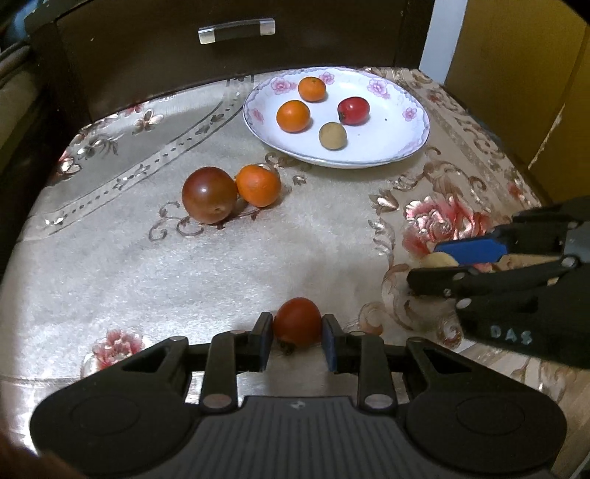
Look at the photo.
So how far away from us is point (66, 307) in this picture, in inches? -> ~6.3in
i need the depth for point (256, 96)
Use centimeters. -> ~24.6cm
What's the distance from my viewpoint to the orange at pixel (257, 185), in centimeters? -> ~19.1cm
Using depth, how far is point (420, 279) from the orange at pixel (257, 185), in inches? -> ~5.0in
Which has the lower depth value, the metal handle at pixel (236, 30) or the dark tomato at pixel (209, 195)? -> the dark tomato
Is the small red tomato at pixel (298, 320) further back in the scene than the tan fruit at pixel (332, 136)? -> no
